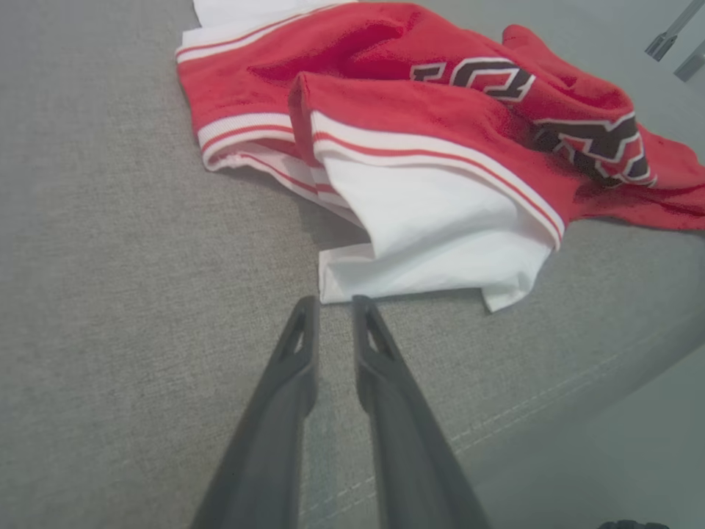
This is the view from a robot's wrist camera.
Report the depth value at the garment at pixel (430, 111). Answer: 0.170 metres
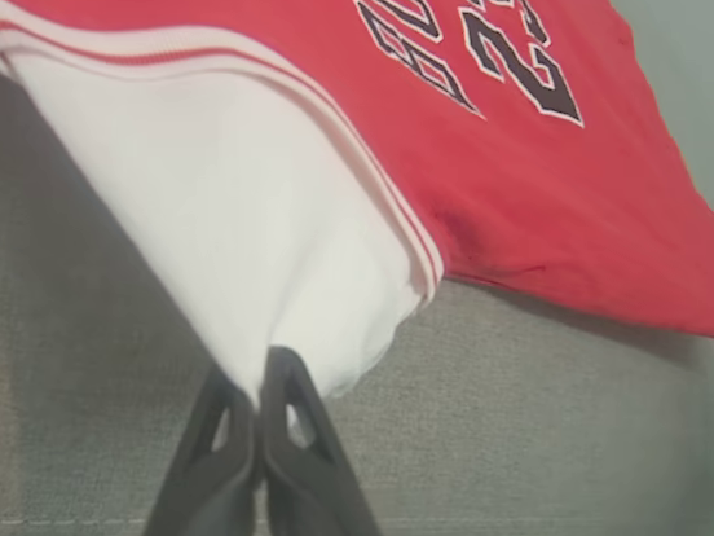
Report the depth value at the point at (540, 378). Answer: 0.274 metres
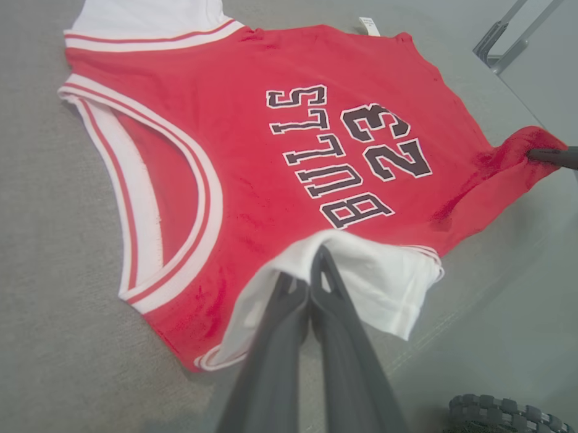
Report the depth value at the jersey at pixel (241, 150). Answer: 0.265 metres
